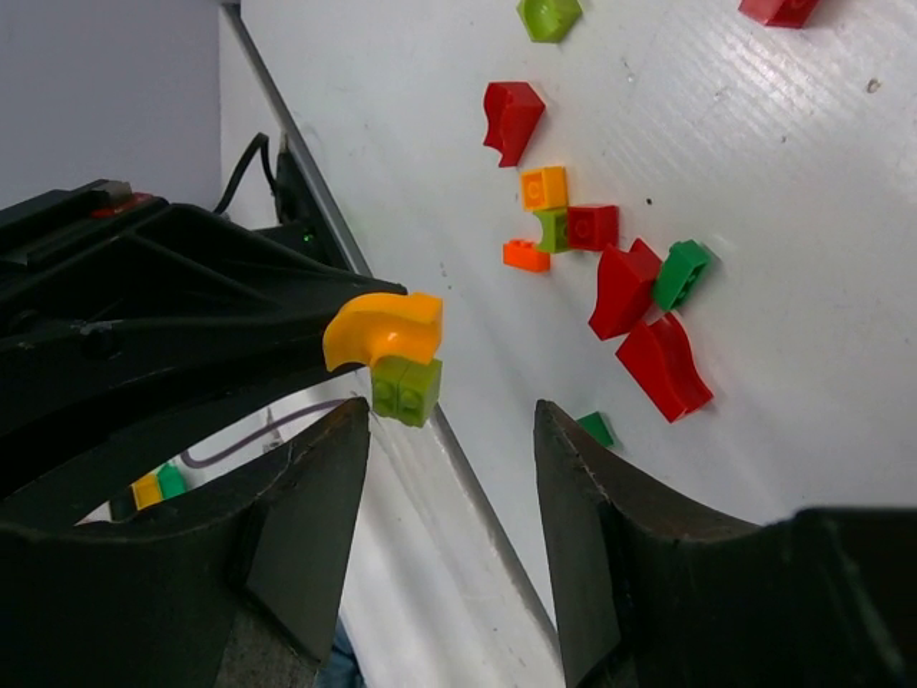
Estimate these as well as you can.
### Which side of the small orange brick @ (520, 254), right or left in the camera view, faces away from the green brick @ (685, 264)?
left

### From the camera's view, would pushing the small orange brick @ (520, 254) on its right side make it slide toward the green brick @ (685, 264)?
no

